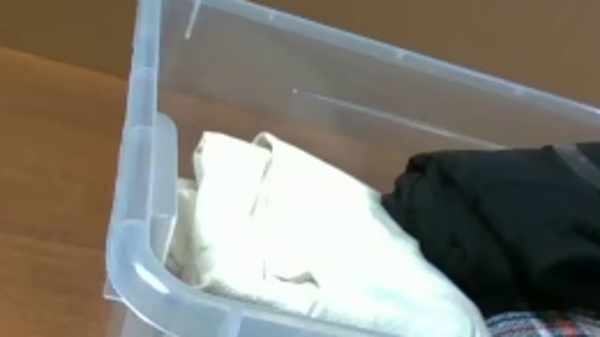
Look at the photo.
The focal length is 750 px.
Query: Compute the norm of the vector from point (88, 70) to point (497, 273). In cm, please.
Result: 36.8 cm
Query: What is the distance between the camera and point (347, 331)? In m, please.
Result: 0.198 m
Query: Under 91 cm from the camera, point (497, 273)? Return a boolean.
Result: true
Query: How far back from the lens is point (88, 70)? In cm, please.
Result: 59.0 cm
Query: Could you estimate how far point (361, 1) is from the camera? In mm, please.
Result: 601 mm
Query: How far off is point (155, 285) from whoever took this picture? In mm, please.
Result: 184 mm
